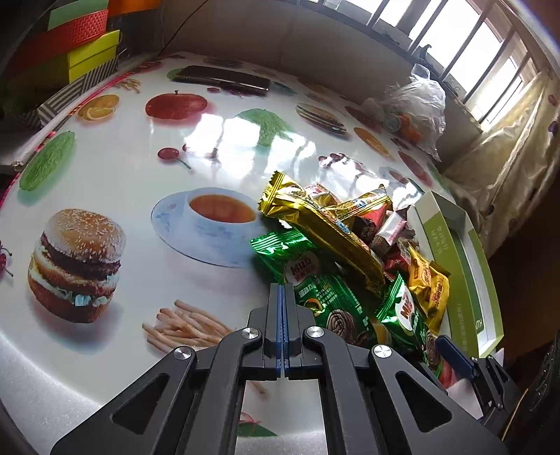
Between the spot at pixel [359, 249] and the spot at pixel [323, 195], which is further from where the shot was taken? That's the spot at pixel [323, 195].
What's the camera depth reading for the spot at pixel [290, 104]? It's roughly 0.307 metres from the lens.
Checking: how far is the spot at pixel [323, 195] from the spot at pixel [431, 285]? Just about 0.149 metres.
So how far is the spot at pixel [290, 104] from the spot at pixel [359, 249]? Straight line: 0.279 metres.
How far is the spot at pixel [313, 250] away from the spot at pixel [350, 359]? Straight line: 0.095 metres.
The spot at pixel [431, 285] is how far from the camera? The spot at pixel [431, 285] sits about 0.179 metres away.
